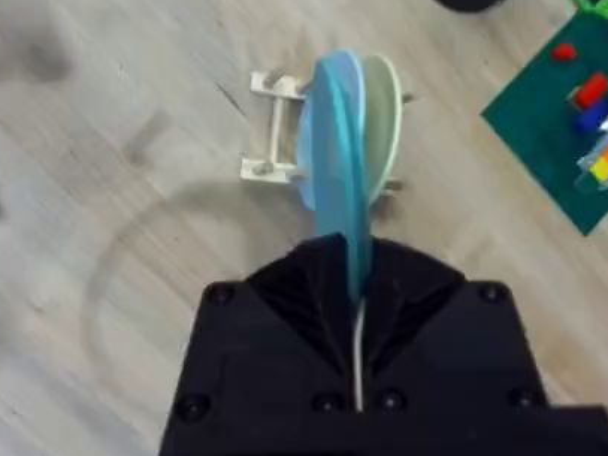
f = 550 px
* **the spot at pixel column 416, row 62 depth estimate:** 460 millimetres
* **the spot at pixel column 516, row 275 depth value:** 492 millimetres
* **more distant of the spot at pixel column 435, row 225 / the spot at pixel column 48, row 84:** the spot at pixel column 435, row 225
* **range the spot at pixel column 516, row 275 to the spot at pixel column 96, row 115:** 379 millimetres
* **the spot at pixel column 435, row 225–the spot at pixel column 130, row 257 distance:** 251 millimetres
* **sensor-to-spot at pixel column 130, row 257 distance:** 428 millimetres
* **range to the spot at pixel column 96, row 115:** 416 millimetres
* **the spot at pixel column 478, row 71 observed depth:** 471 millimetres
